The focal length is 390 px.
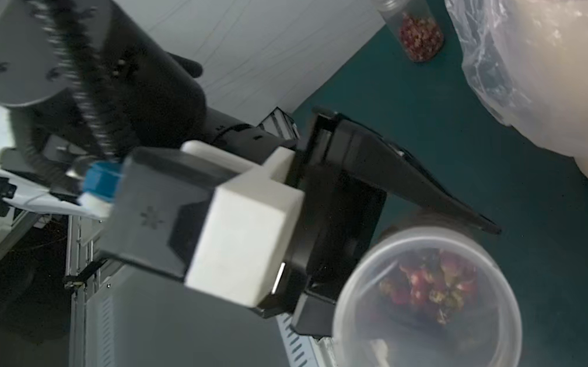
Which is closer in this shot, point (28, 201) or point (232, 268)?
point (232, 268)

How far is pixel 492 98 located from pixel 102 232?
242 millimetres

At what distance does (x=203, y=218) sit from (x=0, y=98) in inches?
5.22

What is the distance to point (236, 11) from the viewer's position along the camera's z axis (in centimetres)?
66.6

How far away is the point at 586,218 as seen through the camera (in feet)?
1.148

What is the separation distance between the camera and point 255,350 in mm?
588

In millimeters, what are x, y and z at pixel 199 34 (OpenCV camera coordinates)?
(-130, -211, 675)

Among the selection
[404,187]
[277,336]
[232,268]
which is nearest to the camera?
[232,268]

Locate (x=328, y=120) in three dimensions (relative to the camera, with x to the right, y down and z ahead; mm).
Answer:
(19, -29, 197)

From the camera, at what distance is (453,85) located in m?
0.545

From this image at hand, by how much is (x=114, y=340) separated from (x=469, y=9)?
80.4cm

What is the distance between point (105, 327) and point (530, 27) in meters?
0.881

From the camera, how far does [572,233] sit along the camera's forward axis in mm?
354

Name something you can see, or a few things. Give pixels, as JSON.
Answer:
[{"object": "lid", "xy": [427, 328]}]

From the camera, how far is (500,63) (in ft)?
0.784

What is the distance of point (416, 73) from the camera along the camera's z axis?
0.606 metres

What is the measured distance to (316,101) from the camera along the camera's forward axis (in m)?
0.752

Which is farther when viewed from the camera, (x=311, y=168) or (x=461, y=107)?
(x=461, y=107)
